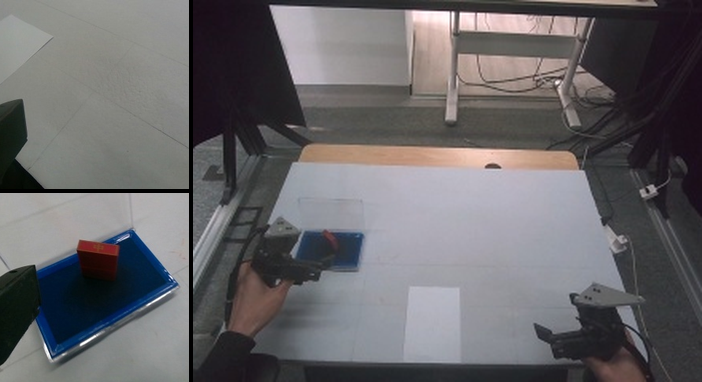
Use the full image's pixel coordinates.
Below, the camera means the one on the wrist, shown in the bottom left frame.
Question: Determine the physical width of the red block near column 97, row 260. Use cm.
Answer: I'd put it at 3.3 centimeters.

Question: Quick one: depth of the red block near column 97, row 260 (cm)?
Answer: It's 14.5 centimeters away.

